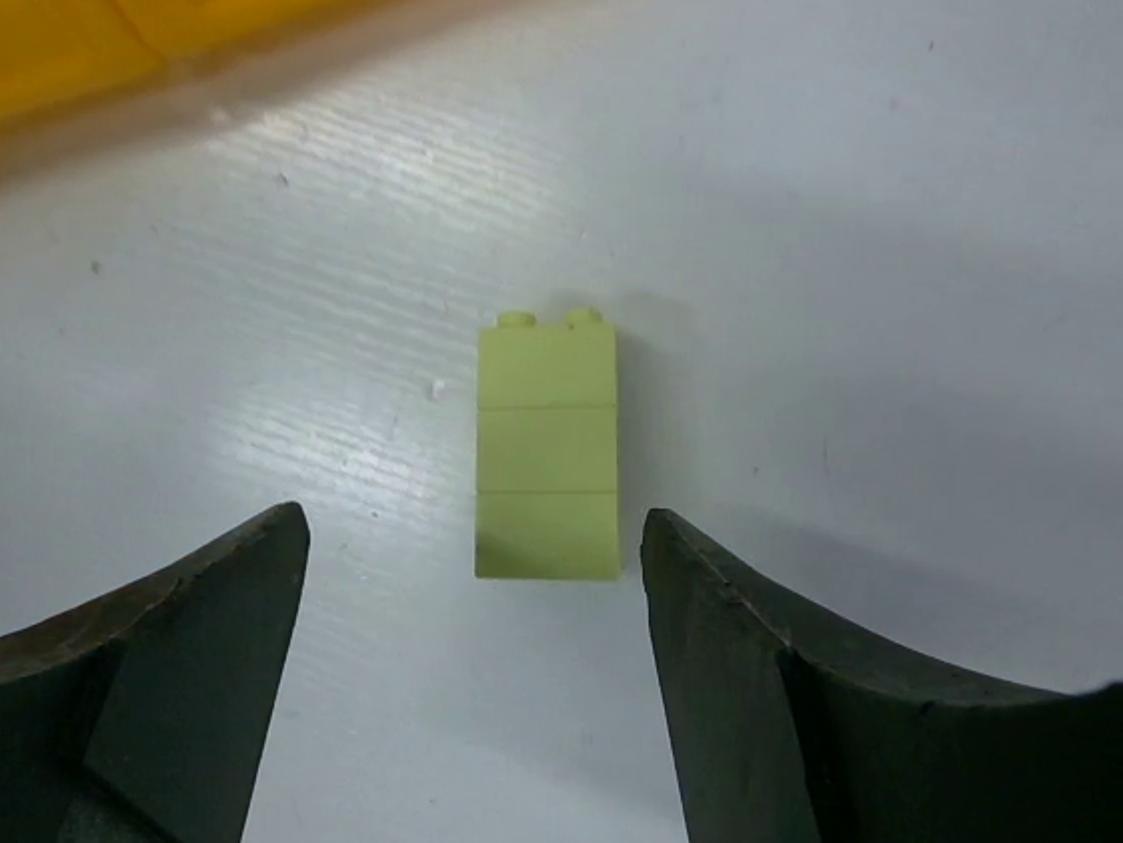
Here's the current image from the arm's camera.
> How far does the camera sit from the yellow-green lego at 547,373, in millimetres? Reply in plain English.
Measured from the camera, the yellow-green lego at 547,373 is 179 millimetres away.
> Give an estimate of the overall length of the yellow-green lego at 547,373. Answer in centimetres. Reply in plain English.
Taking its longest dimension, the yellow-green lego at 547,373 measures about 6 centimetres.
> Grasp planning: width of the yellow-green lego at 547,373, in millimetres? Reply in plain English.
The yellow-green lego at 547,373 is roughly 31 millimetres across.
